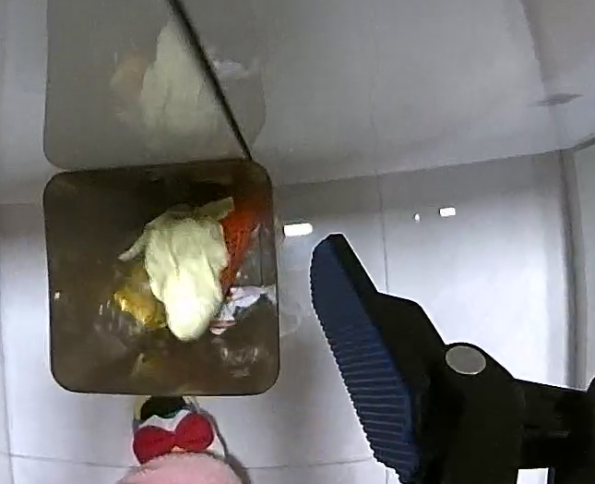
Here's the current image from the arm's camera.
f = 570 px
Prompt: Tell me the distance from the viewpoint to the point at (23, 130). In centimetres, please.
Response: 31.6cm.

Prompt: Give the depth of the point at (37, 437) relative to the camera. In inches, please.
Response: 32.7in.

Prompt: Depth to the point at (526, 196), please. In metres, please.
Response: 0.830m.

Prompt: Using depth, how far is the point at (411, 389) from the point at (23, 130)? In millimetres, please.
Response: 310mm.

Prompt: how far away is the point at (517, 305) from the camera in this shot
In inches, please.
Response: 32.9in.

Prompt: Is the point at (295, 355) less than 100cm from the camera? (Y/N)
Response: Y.

